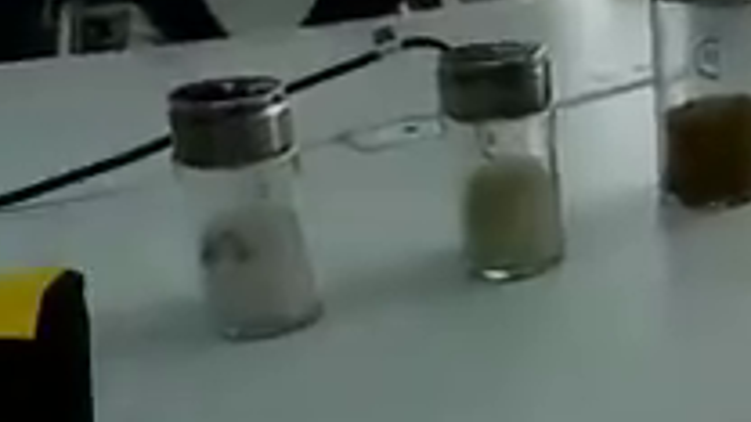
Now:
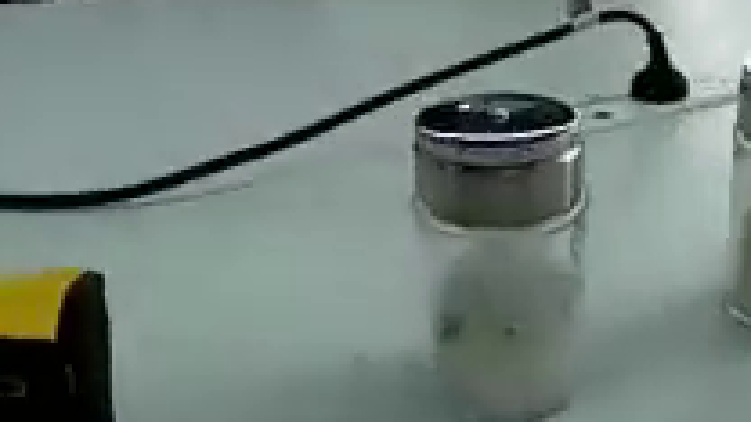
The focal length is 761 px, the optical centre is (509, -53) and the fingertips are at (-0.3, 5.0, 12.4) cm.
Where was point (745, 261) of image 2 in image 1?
[468, 221]
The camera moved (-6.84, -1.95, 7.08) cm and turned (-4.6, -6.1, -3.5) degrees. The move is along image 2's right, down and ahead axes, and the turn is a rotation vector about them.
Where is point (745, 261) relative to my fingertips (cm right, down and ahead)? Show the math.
Match in image 1: (468, 221)
Lens distortion: too large to triangulate
Depth by eye ≈ 22.4 cm
Right of the camera ≈ 7.7 cm
Down from the camera ≈ 10.2 cm
Offset = (right, down, depth) − fingertips = (7.7, 10.2, 22.4) − (-0.3, 5.0, 12.4) = (8.0, 5.2, 10.0) cm
Between the fingers? no
